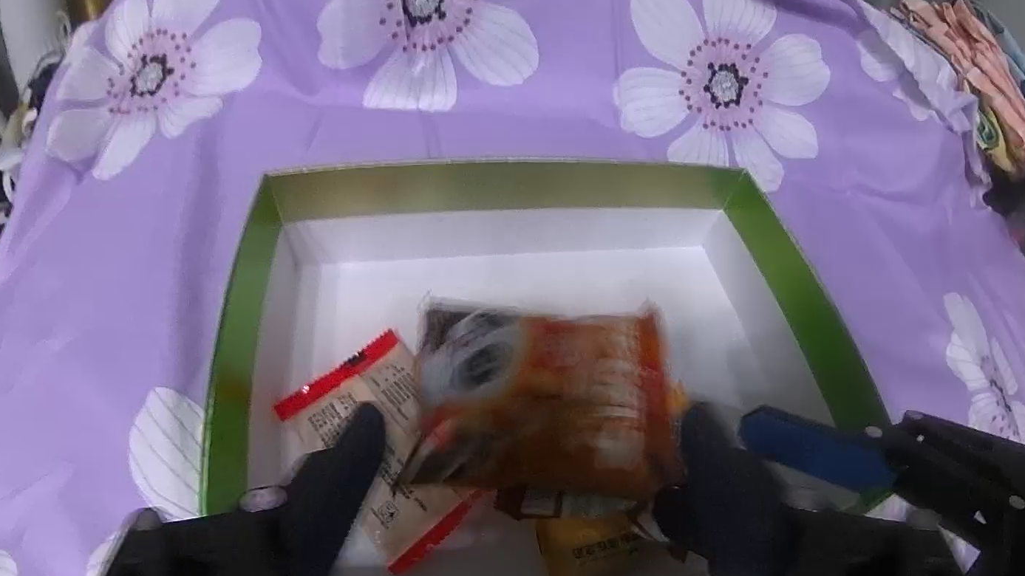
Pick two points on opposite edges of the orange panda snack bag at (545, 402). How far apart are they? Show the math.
Actual span ≈ 5.3 cm
Edge pixels: (539, 487), (553, 317)
Span in the image = √((553 − 539)² + (487 − 317)²) = 171 px
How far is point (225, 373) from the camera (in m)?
0.14
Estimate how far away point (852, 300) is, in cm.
30.0
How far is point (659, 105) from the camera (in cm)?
40.4
